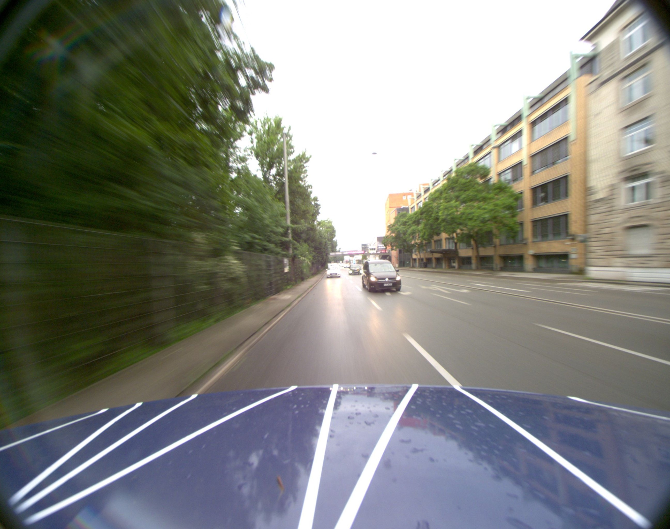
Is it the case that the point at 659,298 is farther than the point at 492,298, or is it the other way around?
the point at 492,298

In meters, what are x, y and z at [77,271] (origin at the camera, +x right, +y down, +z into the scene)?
(-3.77, 0.07, 3.43)

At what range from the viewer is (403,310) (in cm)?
816

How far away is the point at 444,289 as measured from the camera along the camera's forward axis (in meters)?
13.4

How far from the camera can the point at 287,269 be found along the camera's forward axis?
1454cm

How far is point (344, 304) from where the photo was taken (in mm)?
9990

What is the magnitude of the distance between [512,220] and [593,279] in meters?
13.4

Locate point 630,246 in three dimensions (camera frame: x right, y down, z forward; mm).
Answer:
(19878, -1416, 15927)

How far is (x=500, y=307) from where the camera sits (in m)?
7.97

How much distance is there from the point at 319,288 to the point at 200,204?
1201 centimetres

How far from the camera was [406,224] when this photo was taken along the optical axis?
63453 millimetres

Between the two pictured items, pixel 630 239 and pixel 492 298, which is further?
pixel 630 239

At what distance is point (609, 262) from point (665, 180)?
5631mm

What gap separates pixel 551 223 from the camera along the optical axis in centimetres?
2683

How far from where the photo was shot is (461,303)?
29.7 feet

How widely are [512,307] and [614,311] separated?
373 cm

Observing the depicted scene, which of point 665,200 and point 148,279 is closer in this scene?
point 148,279

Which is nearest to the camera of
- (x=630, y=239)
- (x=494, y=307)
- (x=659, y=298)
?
(x=659, y=298)

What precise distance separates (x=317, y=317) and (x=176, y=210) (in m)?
4.85

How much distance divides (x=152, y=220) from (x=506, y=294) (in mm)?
13251

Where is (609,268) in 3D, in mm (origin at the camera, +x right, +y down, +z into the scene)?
(19670, 119, 16972)

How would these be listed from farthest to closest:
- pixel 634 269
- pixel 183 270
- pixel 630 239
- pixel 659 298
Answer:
pixel 630 239 → pixel 634 269 → pixel 183 270 → pixel 659 298

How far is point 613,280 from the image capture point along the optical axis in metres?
14.4
